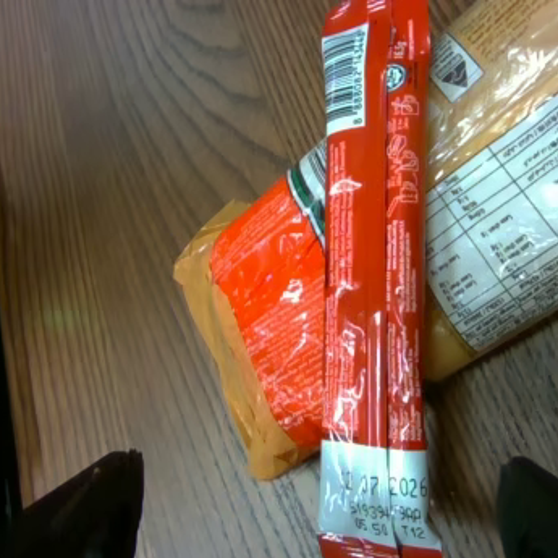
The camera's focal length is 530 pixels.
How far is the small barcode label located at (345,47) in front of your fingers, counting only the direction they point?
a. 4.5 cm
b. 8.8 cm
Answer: b
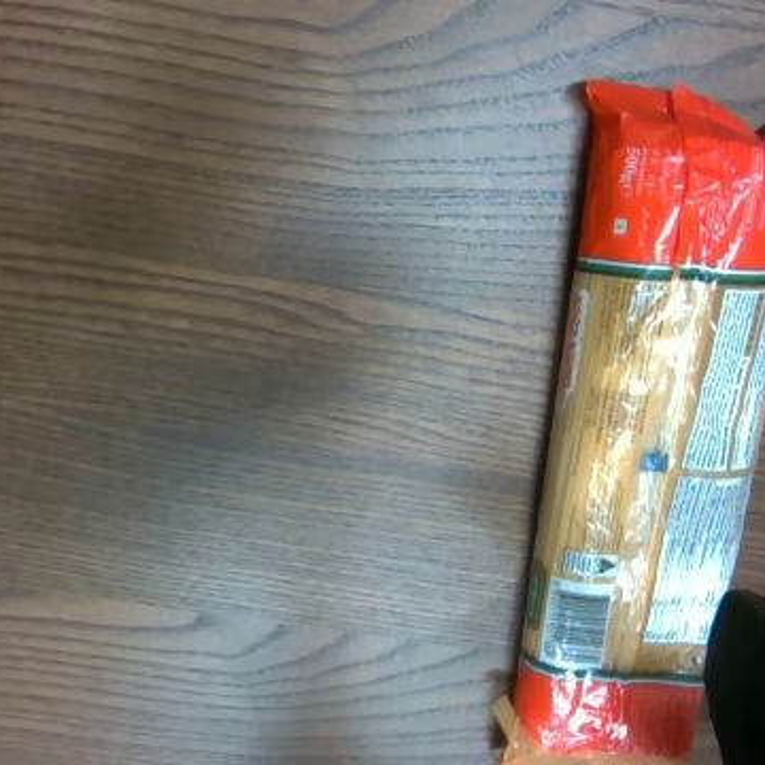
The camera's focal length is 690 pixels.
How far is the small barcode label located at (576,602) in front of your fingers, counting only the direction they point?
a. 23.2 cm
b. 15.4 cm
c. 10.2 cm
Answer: b
